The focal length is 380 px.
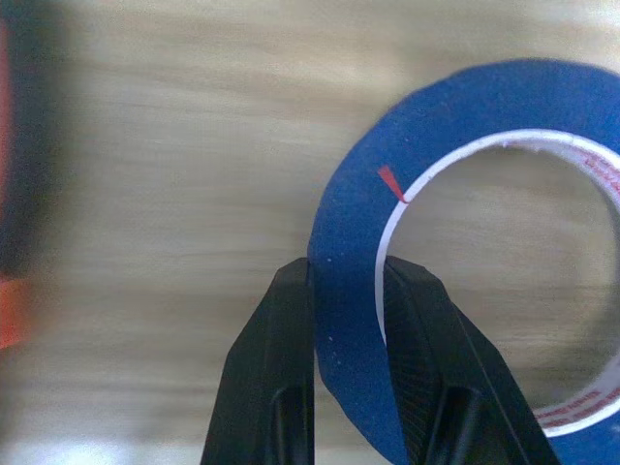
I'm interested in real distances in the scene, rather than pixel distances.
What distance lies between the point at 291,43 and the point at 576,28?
89 millimetres

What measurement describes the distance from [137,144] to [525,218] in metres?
0.115

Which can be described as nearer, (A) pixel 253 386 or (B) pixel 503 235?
(A) pixel 253 386

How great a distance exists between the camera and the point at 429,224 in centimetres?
11.5

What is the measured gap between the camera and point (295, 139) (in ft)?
0.353

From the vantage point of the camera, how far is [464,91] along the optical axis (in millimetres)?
100

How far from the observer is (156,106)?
0.105m

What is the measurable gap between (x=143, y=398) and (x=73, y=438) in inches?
0.80

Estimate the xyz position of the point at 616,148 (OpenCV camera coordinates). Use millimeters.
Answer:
(82, -21, 99)

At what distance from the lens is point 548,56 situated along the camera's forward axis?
0.113 meters

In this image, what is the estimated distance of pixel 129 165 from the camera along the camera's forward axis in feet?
0.342

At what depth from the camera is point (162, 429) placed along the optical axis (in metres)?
0.101

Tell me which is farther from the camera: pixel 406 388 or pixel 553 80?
pixel 553 80

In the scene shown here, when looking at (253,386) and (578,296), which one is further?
(578,296)

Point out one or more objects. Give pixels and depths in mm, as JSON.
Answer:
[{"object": "blue tape", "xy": [446, 194], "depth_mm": 117}]

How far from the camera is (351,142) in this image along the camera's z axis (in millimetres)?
107

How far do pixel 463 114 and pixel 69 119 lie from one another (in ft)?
0.341

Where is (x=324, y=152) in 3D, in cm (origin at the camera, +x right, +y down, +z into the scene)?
(0.5, -2.2, 10.7)
